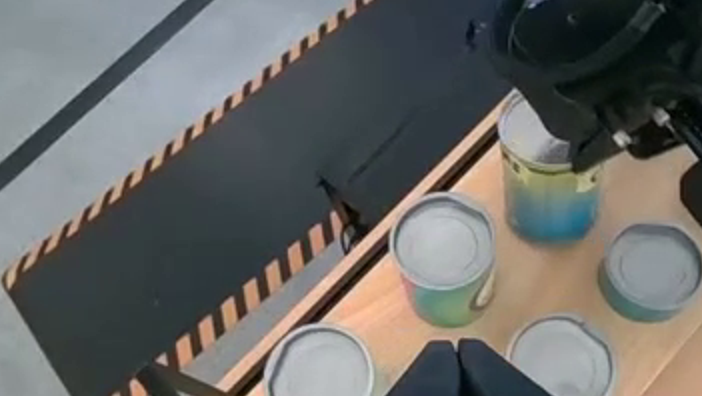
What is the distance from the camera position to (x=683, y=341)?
41.4cm

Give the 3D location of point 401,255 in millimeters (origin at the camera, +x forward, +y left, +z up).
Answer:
(394, -31, -35)

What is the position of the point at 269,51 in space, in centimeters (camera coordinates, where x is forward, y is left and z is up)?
(180.8, 21.9, 39.3)

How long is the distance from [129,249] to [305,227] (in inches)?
16.94

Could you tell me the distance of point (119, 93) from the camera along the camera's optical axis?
1.84m

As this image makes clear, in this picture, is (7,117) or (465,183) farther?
(7,117)

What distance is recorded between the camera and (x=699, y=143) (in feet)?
0.91

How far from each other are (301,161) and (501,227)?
3.756ft

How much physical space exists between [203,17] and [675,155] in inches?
65.01

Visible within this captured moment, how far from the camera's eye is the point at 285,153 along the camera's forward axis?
5.284ft

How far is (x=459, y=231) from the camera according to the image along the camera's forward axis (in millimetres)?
398

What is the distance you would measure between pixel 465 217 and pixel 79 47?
1.82 metres

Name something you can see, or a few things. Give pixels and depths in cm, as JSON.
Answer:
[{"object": "striped black mat", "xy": [243, 207], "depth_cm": 156.3}]

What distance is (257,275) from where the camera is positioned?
1.48 meters

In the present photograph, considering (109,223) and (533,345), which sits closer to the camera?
(533,345)

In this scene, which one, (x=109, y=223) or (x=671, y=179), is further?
(x=109, y=223)

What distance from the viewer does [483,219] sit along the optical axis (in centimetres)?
39.9

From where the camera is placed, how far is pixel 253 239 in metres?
1.52
